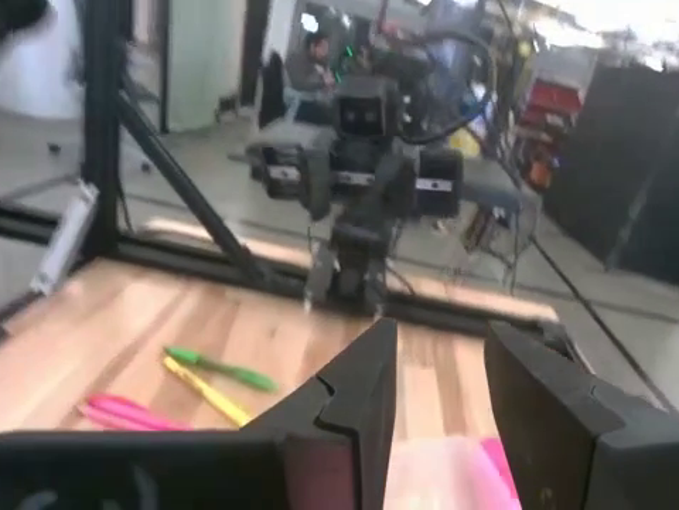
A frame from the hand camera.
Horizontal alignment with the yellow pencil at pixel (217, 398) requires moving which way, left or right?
Confirmed: left.

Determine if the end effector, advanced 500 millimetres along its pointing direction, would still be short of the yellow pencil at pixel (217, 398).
no

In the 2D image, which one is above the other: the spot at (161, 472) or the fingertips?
The fingertips appear above the spot at (161, 472) in the 2D image.

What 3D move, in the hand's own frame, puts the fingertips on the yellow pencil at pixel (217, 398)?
You'd move 197 millimetres left, 246 millimetres down and 294 millimetres forward.

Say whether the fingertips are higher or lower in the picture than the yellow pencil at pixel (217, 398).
The fingertips are higher in the picture.

